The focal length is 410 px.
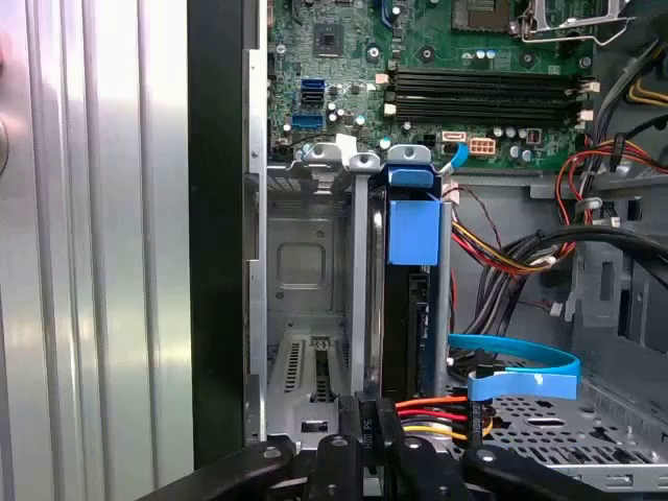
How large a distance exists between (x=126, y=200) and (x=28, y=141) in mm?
85

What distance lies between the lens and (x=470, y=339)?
0.742 ft

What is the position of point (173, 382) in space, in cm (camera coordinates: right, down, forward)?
(-13.2, 10.5, 33.9)

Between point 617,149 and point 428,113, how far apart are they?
0.131 metres

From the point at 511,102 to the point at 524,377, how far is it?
0.778 feet

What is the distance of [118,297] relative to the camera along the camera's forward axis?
0.331 m

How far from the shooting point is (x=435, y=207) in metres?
0.172

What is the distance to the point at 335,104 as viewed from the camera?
30.6 centimetres

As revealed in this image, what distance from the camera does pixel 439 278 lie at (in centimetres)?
18.3

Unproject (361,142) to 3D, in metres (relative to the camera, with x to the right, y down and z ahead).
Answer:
(0.021, -0.085, 0.309)

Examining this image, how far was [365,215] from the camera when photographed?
0.175 metres

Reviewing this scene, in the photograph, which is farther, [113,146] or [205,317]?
[113,146]

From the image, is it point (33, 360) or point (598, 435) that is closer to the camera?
point (598, 435)

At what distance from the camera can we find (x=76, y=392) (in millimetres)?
336

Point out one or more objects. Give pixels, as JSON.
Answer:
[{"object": "cables", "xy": [501, 252]}]

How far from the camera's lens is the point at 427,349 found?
0.188 metres

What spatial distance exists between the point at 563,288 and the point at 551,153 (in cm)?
11.1

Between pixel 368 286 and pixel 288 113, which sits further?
pixel 288 113
